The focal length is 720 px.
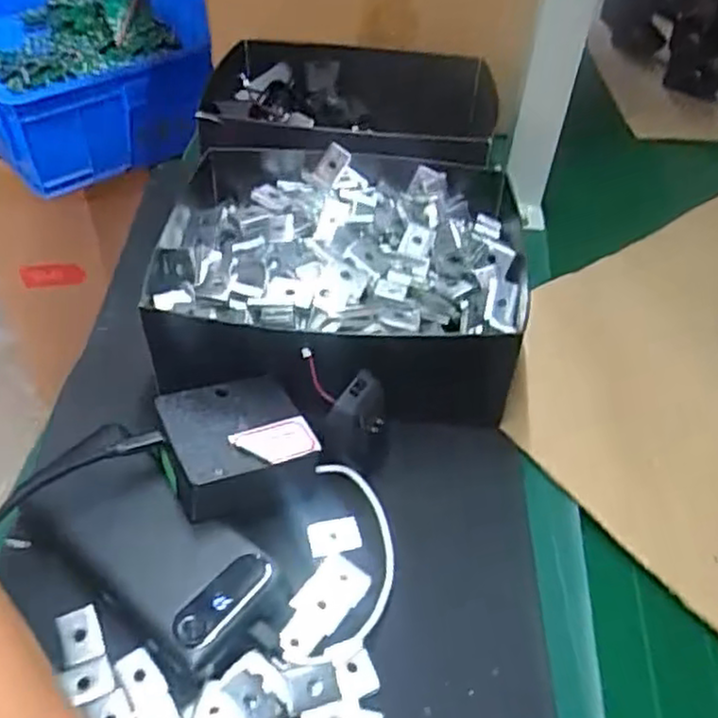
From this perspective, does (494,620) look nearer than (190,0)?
Yes

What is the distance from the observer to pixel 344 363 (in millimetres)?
427

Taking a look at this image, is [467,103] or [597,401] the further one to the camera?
[467,103]

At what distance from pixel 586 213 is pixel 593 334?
191 mm

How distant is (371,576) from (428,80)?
49.1 centimetres

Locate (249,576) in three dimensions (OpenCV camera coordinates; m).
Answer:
(-0.057, 0.115, 0.376)

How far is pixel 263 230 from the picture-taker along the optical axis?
487 mm

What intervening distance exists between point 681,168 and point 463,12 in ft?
0.91

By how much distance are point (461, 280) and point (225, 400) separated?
0.17m

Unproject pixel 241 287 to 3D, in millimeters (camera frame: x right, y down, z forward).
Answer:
(-72, -44, 438)

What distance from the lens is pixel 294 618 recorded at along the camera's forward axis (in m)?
0.38

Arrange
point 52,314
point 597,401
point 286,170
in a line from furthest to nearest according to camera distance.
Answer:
point 52,314 > point 286,170 > point 597,401

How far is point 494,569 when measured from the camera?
1.318ft

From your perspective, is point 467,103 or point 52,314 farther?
point 52,314

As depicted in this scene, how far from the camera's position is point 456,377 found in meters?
0.44

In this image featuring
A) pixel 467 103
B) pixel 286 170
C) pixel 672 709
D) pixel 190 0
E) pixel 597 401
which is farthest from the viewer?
pixel 190 0

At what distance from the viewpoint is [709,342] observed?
21.95 inches

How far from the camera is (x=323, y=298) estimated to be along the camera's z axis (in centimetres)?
43.2

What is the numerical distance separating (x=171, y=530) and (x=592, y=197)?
1.677 ft

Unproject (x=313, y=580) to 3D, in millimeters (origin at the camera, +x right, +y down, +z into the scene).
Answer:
(-25, 121, 392)

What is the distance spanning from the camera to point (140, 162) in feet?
3.28

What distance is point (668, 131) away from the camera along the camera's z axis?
0.75 m

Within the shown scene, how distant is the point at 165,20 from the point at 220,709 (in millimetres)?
1147
